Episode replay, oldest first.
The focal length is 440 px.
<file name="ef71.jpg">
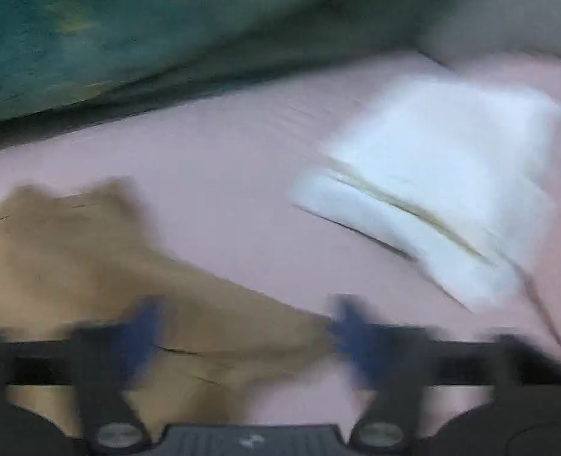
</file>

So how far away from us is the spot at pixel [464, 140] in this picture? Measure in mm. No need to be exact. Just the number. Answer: 248
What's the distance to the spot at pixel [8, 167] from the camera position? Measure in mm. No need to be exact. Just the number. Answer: 434
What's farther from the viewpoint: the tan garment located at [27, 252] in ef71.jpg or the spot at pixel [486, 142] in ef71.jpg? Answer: tan garment located at [27, 252] in ef71.jpg
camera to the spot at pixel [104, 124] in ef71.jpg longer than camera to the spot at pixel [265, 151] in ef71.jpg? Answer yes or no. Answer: yes
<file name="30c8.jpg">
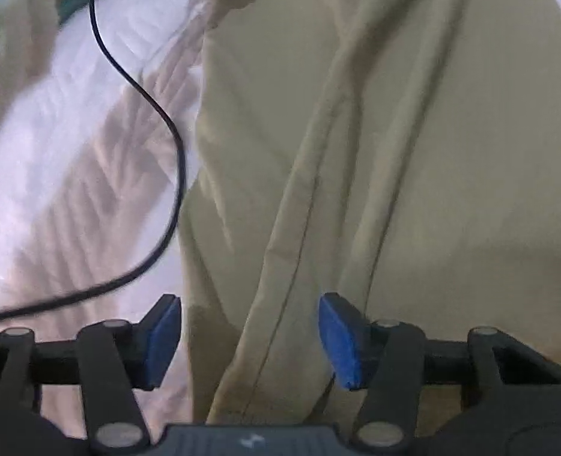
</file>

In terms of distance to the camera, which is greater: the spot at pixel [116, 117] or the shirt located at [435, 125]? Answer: spot at pixel [116, 117]
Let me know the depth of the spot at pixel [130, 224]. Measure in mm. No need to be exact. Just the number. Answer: 246
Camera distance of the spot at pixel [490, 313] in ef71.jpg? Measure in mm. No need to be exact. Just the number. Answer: 223
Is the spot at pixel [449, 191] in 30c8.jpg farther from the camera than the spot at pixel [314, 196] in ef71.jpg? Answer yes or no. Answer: no
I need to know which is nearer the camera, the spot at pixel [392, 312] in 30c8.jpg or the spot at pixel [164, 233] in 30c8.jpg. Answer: spot at pixel [392, 312] in 30c8.jpg
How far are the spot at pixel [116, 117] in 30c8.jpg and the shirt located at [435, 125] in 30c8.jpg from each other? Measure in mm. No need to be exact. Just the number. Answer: 256
